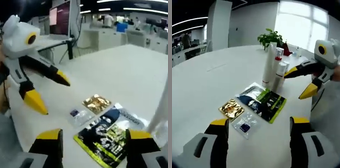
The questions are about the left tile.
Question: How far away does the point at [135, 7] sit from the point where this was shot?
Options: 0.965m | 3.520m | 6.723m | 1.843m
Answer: 3.520m

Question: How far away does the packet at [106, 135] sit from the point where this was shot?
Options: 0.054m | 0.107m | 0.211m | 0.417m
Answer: 0.211m

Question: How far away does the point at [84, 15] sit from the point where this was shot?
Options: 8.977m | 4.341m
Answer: 4.341m

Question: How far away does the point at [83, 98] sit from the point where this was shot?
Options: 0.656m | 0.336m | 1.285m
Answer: 0.336m

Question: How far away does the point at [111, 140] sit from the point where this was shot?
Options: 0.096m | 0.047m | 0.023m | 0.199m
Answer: 0.199m

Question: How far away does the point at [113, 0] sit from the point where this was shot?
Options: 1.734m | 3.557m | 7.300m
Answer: 3.557m

